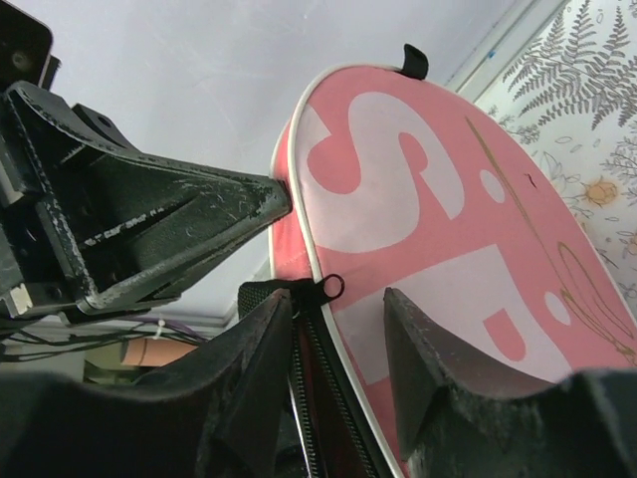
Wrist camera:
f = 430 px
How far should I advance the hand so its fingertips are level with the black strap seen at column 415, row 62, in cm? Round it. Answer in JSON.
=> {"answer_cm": 18}
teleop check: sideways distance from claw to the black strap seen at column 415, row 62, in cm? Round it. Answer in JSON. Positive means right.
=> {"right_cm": 5}
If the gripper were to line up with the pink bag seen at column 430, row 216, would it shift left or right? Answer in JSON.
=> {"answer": "right"}
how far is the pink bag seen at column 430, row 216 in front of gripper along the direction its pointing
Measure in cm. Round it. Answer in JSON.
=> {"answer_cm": 5}
